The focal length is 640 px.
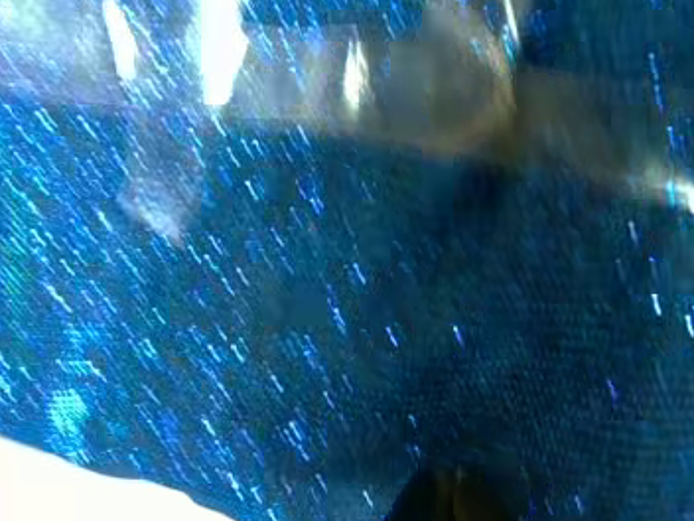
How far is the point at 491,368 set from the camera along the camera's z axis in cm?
14.9

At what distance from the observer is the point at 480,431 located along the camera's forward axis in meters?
0.151

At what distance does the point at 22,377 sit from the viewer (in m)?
0.183

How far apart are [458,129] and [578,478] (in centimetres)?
8.6

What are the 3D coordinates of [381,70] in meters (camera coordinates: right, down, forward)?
(0.008, -0.044, 0.150)

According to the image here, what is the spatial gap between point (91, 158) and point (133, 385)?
0.191ft

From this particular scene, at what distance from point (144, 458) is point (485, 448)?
0.091 m

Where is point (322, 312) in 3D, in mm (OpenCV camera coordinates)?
(-5, 13, 159)

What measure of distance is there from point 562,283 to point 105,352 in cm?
11.7

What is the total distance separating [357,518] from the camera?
16.6 centimetres

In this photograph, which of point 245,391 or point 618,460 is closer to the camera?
point 618,460

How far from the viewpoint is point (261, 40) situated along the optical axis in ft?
0.508

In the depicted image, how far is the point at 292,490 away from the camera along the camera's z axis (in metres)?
0.170

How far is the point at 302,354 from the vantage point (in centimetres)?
16.2

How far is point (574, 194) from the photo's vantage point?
143 millimetres

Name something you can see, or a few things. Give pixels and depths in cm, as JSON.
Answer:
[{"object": "blue fabric", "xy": [474, 251], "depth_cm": 15.0}]

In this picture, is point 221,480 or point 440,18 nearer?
point 440,18
